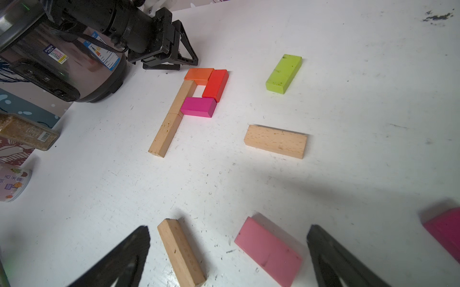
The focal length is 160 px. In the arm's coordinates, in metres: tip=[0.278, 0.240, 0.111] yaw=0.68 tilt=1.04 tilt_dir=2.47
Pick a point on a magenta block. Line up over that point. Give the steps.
Magenta block: at (198, 106)
Spot straight below the gripper: (258, 239)
Gap right in the image ≈ -0.086 m
Gap up in the image ≈ 0.184 m
Image right, in the arm's axes = (cos(yaw), sin(yaw)) = (cos(0.68), sin(0.68)) = (0.778, 0.629)
Image up, in the arm's axes = (-sin(yaw), cos(yaw)) = (-0.629, 0.778)
Move = gap right · image right + gap up · image up = -0.086 · (0.778, 0.629) + 0.184 · (-0.629, 0.778) = (-0.183, 0.089) m
Target = tip + move = (0.278, 0.240) + (-0.183, 0.089) = (0.095, 0.329) m
Length of the move = √((-0.183)² + 0.089²) = 0.203 m
Lined up to begin with (within 0.02 m)? 0.203 ≥ 0.02, so no
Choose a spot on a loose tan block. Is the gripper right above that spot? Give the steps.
Loose tan block: at (180, 251)
Spot straight below the gripper: (258, 239)
Gap right in the image ≈ -0.083 m
Gap up in the image ≈ -0.011 m
Image right, in the arm's axes = (cos(yaw), sin(yaw)) = (cos(0.68), sin(0.68)) = (0.778, 0.629)
Image up, in the arm's axes = (-sin(yaw), cos(yaw)) = (-0.629, 0.778)
Move = gap right · image right + gap up · image up = -0.083 · (0.778, 0.629) + (-0.011) · (-0.629, 0.778) = (-0.058, -0.061) m
Target = tip + move = (0.278, 0.240) + (-0.058, -0.061) = (0.220, 0.179) m
Length of the move = √((-0.058)² + (-0.061)²) = 0.084 m
Lined up (within 0.02 m)? 0.084 ≥ 0.02, so no
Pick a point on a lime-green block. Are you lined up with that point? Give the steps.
Lime-green block: at (284, 73)
Spot straight below the gripper: (258, 239)
Gap right in the image ≈ 0.059 m
Gap up in the image ≈ 0.205 m
Image right, in the arm's axes = (cos(yaw), sin(yaw)) = (cos(0.68), sin(0.68)) = (0.778, 0.629)
Image up, in the arm's axes = (-sin(yaw), cos(yaw)) = (-0.629, 0.778)
Move = gap right · image right + gap up · image up = 0.059 · (0.778, 0.629) + 0.205 · (-0.629, 0.778) = (-0.083, 0.197) m
Target = tip + move = (0.278, 0.240) + (-0.083, 0.197) = (0.195, 0.437) m
Length of the move = √((-0.083)² + 0.197²) = 0.214 m
Lined up (within 0.02 m)? 0.214 ≥ 0.02, so no
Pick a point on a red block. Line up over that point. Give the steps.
Red block: at (215, 84)
Spot straight below the gripper: (258, 239)
Gap right in the image ≈ -0.055 m
Gap up in the image ≈ 0.223 m
Image right, in the arm's axes = (cos(yaw), sin(yaw)) = (cos(0.68), sin(0.68)) = (0.778, 0.629)
Image up, in the arm's axes = (-sin(yaw), cos(yaw)) = (-0.629, 0.778)
Move = gap right · image right + gap up · image up = -0.055 · (0.778, 0.629) + 0.223 · (-0.629, 0.778) = (-0.183, 0.139) m
Target = tip + move = (0.278, 0.240) + (-0.183, 0.139) = (0.095, 0.379) m
Length of the move = √((-0.183)² + 0.139²) = 0.230 m
Lined up to begin with (within 0.02 m)? 0.230 ≥ 0.02, so no
